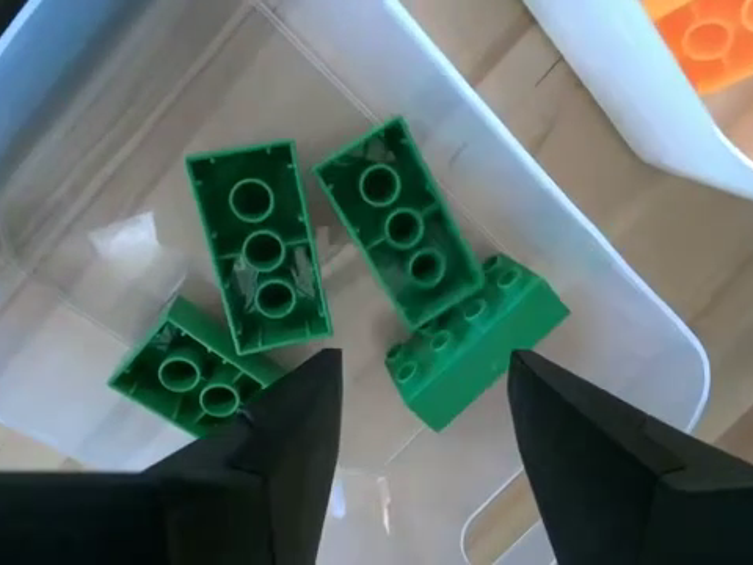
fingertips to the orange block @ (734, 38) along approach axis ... 0.068m
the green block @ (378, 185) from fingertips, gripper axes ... Left 0.013m; up 0.031m; forward 0.064m
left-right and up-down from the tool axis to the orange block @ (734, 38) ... Right 0.092m; up 0.074m
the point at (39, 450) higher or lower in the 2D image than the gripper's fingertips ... Lower
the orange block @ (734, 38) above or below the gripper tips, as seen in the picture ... Above
